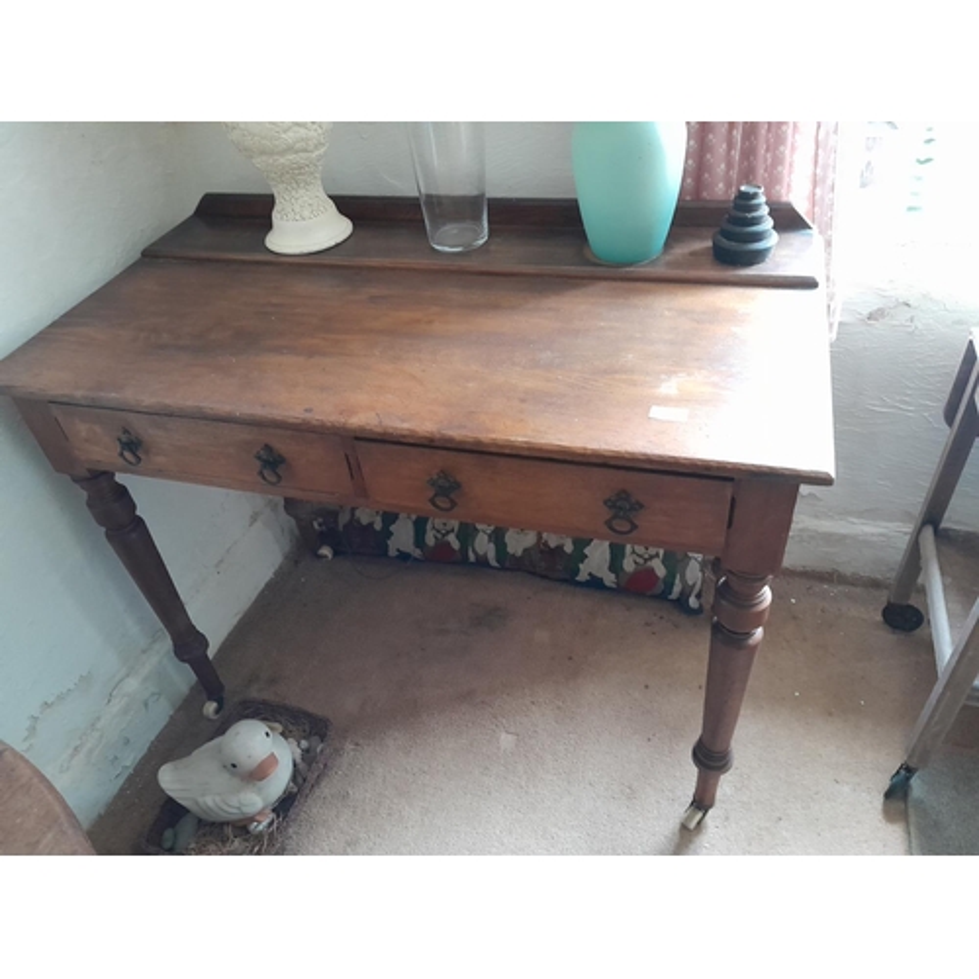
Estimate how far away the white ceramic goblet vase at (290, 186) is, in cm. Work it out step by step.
Opposite edges: (276, 121), (304, 255)
Real span ≈ 20.8 cm
Apparent span = sqrt((304 - 276)^2 + (255 - 121)^2) = 137 px
Focal length ≈ 770 px
Depth = focal length * real span / apparent span = 770 * 20.8 / 137 = 116.9 cm
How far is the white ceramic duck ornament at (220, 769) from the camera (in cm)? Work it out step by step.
Opposite edges: (157, 775), (294, 775)
Real span ≈ 21.8 cm
Apparent span = 294 - 157 = 137 px
Depth = focal length * real span / apparent span = 770 * 21.8 / 137 = 122.5 cm
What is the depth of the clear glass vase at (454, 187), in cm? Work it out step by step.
Opposite edges: (446, 121), (452, 254)
Real span ≈ 19.7 cm
Apparent span = sqrt((452 - 446)^2 + (254 - 121)^2) = 133 px
Depth = focal length * real span / apparent span = 770 * 19.7 / 133 = 114.1 cm
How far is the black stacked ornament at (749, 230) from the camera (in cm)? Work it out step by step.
Opposite edges: (745, 185), (745, 266)
Real span ≈ 10.9 cm
Apparent span = 266 - 185 = 81 px
Depth = focal length * real span / apparent span = 770 * 10.9 / 81 = 103.6 cm
